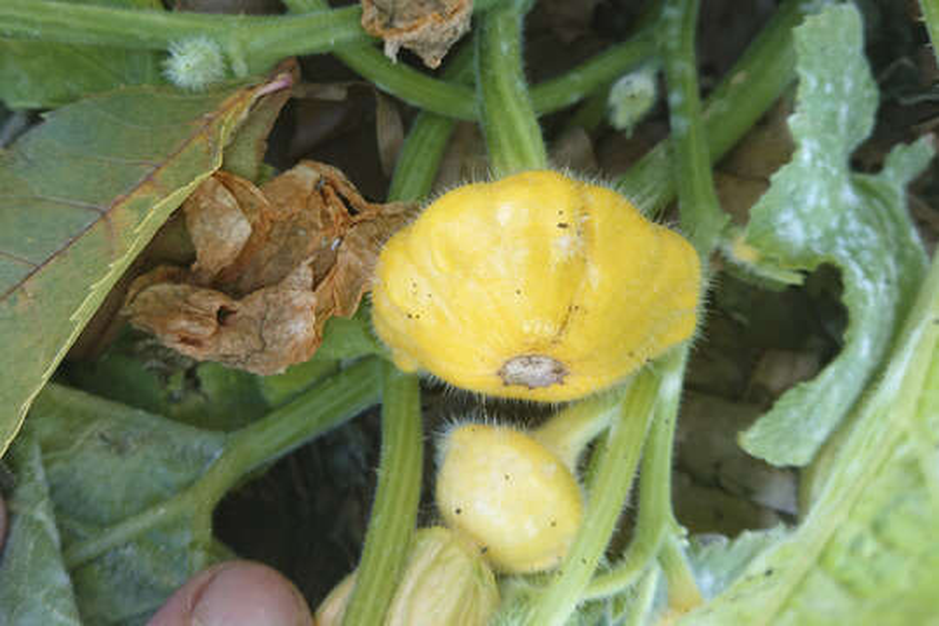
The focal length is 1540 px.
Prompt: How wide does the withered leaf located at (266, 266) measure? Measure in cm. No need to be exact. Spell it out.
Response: Three centimetres.

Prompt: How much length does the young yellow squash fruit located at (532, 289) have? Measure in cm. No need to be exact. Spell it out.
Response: Five centimetres.

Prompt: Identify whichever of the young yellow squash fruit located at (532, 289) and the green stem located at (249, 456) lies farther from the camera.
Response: The green stem.

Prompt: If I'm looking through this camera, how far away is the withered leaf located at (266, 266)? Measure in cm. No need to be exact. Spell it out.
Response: Twenty-four centimetres.

